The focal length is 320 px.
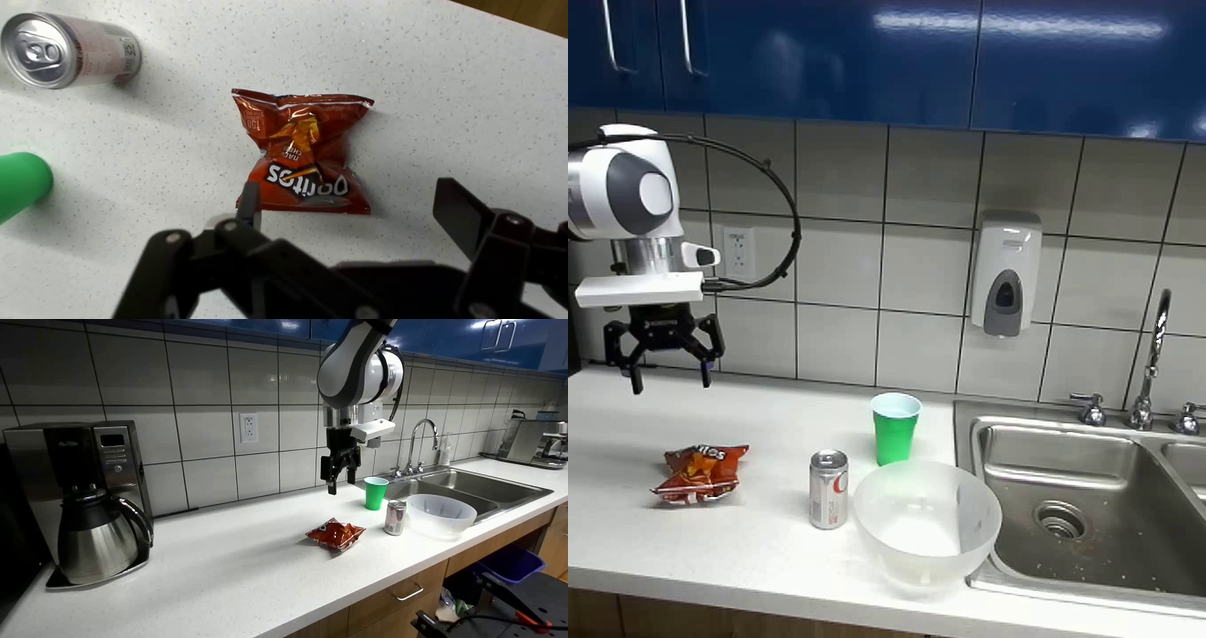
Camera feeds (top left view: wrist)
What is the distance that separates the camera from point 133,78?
344 mm

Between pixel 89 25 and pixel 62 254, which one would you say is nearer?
pixel 89 25

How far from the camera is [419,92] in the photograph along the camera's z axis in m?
0.329

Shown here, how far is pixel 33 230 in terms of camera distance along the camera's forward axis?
40.7 cm

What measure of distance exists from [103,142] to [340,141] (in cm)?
26.6

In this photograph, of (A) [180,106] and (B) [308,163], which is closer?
(B) [308,163]

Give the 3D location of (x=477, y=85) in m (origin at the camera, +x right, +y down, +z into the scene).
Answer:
(0.190, -0.071, 0.323)

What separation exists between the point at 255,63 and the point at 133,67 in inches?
4.80

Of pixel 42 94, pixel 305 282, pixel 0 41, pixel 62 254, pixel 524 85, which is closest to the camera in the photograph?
pixel 305 282

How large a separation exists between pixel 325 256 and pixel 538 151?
0.256m

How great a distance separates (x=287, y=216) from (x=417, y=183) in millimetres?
151

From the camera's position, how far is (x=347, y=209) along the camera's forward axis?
0.327 metres

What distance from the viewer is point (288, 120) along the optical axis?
0.952 ft

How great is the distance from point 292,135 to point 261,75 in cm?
9.4

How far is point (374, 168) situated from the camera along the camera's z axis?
0.355m

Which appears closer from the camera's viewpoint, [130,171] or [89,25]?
[89,25]

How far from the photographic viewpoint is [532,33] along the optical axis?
30.7 centimetres

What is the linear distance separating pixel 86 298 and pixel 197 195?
0.735 feet

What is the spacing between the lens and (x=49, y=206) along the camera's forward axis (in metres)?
0.395

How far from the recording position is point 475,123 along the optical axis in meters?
0.334

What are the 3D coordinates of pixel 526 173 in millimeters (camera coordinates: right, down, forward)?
(256, 19, 346)

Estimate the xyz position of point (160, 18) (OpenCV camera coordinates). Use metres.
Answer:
(-0.127, -0.138, 0.325)

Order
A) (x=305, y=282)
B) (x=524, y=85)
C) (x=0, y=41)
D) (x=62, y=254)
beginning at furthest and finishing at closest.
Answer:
(x=62, y=254)
(x=524, y=85)
(x=0, y=41)
(x=305, y=282)
